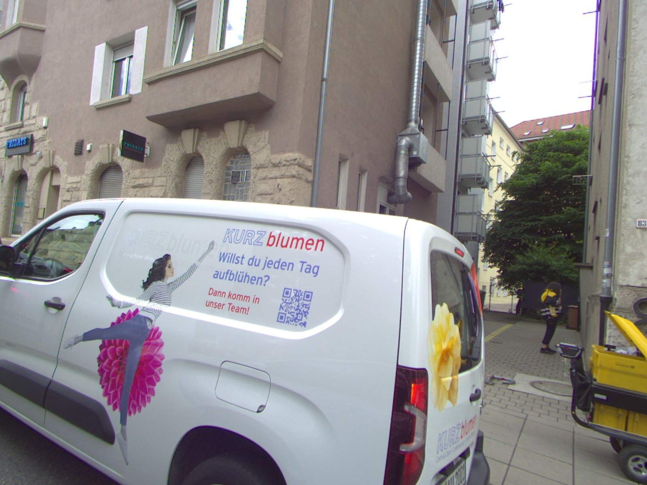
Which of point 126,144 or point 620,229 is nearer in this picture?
point 620,229

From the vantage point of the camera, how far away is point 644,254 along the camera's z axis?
477 cm

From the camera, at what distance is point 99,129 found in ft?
38.4

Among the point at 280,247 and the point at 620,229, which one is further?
the point at 620,229

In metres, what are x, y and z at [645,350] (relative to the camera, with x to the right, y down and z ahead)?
(3.00, 0.97, 3.70)

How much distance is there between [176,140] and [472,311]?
363 inches

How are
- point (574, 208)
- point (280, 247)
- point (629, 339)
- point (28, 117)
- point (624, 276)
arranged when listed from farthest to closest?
1. point (574, 208)
2. point (28, 117)
3. point (624, 276)
4. point (629, 339)
5. point (280, 247)

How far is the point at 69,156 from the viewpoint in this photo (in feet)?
40.7

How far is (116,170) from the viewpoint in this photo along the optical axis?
11.4m

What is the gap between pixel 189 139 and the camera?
30.6 ft

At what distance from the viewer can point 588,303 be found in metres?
9.29

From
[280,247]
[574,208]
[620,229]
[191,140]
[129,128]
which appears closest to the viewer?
[280,247]

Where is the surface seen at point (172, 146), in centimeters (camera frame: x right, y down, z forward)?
(-367, -225, 977)

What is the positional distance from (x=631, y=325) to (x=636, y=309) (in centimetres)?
121

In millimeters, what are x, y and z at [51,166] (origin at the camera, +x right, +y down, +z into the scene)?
(-8830, -2354, 12984)

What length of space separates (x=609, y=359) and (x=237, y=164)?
729cm

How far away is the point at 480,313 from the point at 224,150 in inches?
305

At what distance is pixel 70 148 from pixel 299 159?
29.1 ft

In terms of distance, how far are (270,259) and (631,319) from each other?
4911 millimetres

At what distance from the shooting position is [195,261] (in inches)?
83.6

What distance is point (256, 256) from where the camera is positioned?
1.94 m

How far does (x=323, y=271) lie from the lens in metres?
1.77

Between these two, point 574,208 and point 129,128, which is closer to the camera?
point 129,128
